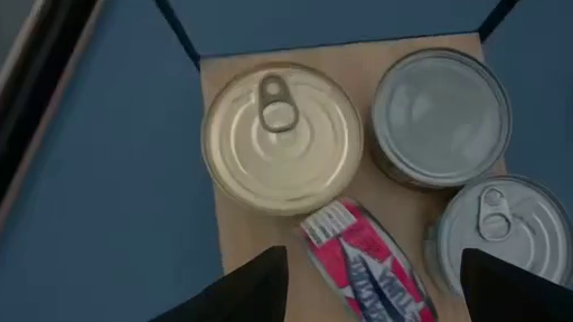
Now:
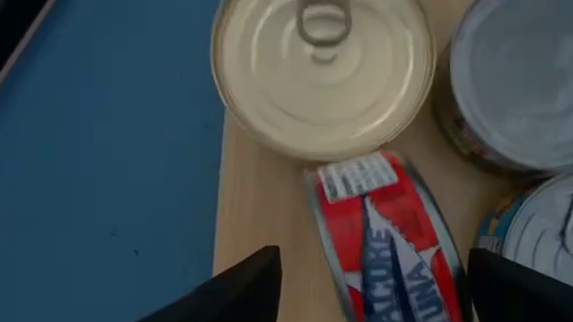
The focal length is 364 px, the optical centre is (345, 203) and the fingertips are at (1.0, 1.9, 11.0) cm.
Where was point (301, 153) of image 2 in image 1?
[283, 211]
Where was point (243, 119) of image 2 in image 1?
[232, 193]
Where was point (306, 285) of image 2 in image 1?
[304, 304]
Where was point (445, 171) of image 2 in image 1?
[389, 197]
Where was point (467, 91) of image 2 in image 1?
[390, 144]
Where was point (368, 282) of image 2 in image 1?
[356, 290]
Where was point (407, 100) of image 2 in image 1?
[349, 159]
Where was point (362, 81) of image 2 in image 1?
[314, 150]
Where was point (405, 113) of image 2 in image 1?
[349, 169]
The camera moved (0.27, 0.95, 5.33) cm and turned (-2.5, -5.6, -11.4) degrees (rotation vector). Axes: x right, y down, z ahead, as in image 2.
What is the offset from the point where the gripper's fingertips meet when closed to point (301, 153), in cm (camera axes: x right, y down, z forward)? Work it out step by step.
In image 1: (283, 211)
Lens distortion: small
Corrected for the turn = (283, 211) rotated by (2.5, 5.6, 11.4) degrees = (320, 186)
Shift in y = 186 − 153 = 33 px
Pixels from centre = 186 − 203 = -17 px
Depth = (focal length × move down − pixels from centre × move ahead) ÷ shift = (364 × 0.95 − (-17) × 5.33) ÷ 33 = (345.8 − (-90.61)) ÷ 33 = 436.41 ÷ 33 = 13.2 cm
Right of the camera = (x − centre x) × depth ÷ focal length = (301 − 345) × 13.2 ÷ 364 = -1.6 cm
Down from the camera = (y − centre y) × depth ÷ focal length = (153 − 203) × 13.2 ÷ 364 = -1.8 cm
Offset = (right, down, depth) − fingertips = (-1.6, -1.8, 13.2) − (1.0, 1.9, 11.0) = (-2.6, -3.7, 2.2) cm
Between the fingers? no
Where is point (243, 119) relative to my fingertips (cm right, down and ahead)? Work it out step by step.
In image 1: (232, 193)
Lens distortion: small
Corrected for the turn = (232, 193) rotated by (2.5, 5.6, 11.4) degrees = (275, 159)
Shift in y = 159 − 119 = 40 px
Pixels from centre = 159 − 203 = -44 px
Depth = (focal length × move down − pixels from centre × move ahead) ÷ shift = (364 × 0.95 − (-44) × 5.33) ÷ 40 = (345.8 − (-234.52)) ÷ 40 = 580.32 ÷ 40 = 14.5 cm
Right of the camera = (x − centre x) × depth ÷ focal length = (243 − 345) × 14.5 ÷ 364 = -4.1 cm
Down from the camera = (y − centre y) × depth ÷ focal length = (119 − 203) × 14.5 ÷ 364 = -3.3 cm
Offset = (right, down, depth) − fingertips = (-4.1, -3.3, 14.5) − (1.0, 1.9, 11.0) = (-5.1, -5.2, 3.5) cm
Between the fingers? no
